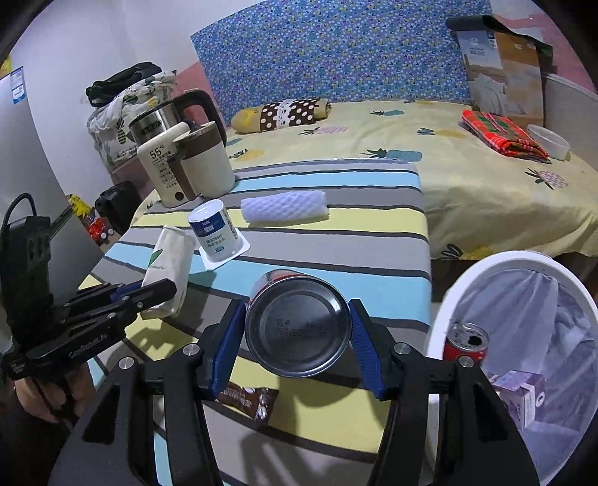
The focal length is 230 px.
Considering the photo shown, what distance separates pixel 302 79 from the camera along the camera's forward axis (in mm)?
1114

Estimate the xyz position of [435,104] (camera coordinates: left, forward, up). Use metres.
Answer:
(-0.778, 0.890, 0.777)

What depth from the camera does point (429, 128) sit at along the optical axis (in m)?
0.67

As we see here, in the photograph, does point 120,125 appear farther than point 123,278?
Yes

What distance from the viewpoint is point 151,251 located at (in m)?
0.34

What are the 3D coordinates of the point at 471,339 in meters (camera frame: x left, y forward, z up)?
(-0.164, 0.151, -0.084)

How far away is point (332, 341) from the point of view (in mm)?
108

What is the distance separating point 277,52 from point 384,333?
1.53 meters

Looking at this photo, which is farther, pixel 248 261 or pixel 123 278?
pixel 123 278

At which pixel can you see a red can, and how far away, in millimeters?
(465,342), 150 millimeters

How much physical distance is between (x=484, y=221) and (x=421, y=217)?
0.31 metres

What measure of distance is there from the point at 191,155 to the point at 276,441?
40.8 centimetres

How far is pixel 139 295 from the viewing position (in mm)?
153

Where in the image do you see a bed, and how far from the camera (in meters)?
(467, 180), 0.385 meters

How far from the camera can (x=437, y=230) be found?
0.45 m

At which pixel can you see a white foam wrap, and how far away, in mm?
(284, 208), 276 mm

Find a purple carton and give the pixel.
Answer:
(521, 396)

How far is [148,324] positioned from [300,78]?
4.712 feet

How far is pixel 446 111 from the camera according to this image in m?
0.80

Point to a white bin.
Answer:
[497, 269]

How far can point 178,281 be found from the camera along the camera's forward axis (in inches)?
7.45

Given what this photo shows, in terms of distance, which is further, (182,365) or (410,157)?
(410,157)

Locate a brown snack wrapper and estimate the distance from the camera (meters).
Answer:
(247, 402), 0.131 meters
